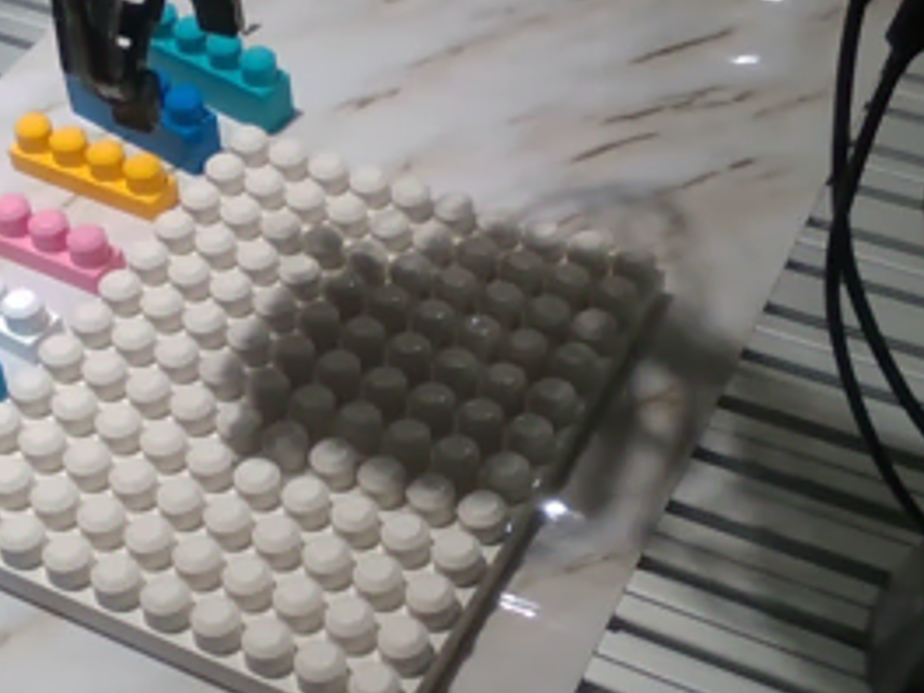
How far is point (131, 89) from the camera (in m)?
0.789
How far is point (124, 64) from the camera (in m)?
0.773
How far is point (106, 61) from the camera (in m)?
0.752
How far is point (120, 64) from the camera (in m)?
0.773
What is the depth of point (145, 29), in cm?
77.1
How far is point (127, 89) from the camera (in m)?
0.786
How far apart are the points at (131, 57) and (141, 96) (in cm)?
2.6
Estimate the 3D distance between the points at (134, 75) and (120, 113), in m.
0.029
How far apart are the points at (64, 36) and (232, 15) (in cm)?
12.9
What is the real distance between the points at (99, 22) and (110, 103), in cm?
6.5
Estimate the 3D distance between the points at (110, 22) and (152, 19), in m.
0.029
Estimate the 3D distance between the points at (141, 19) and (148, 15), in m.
0.004
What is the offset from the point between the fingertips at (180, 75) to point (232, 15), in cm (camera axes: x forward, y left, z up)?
1.4, -2.6, 3.4
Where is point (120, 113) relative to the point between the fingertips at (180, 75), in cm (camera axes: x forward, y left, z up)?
-4.0, 2.4, -2.8
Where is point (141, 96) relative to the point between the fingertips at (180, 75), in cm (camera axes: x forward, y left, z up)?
-4.9, 1.3, -2.1
